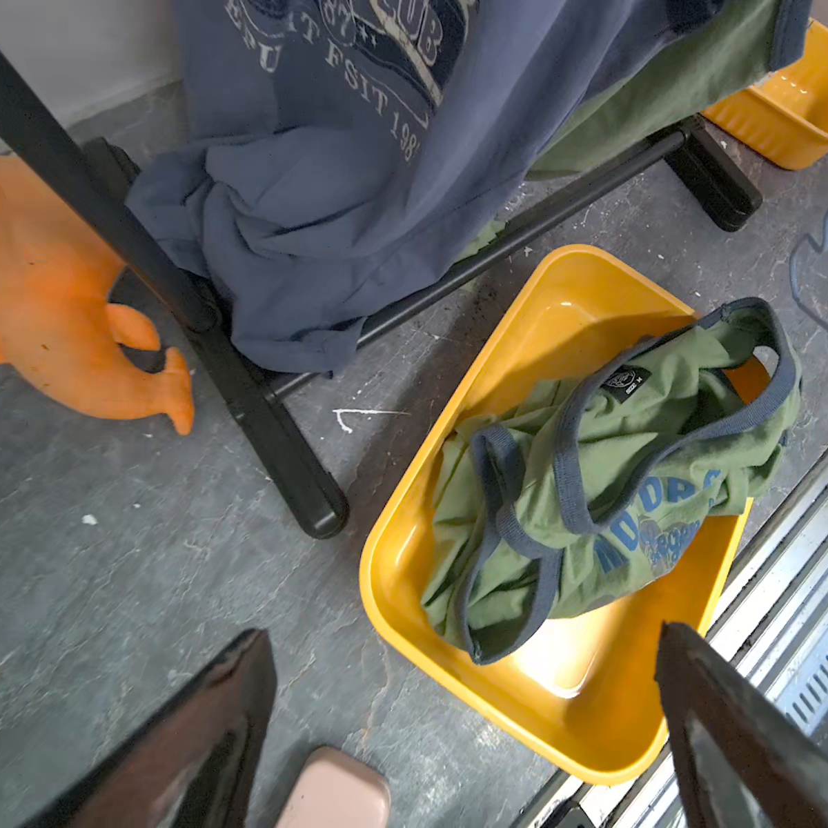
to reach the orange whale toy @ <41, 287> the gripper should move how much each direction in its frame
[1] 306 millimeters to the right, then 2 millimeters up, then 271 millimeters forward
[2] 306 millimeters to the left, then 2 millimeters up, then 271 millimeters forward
2
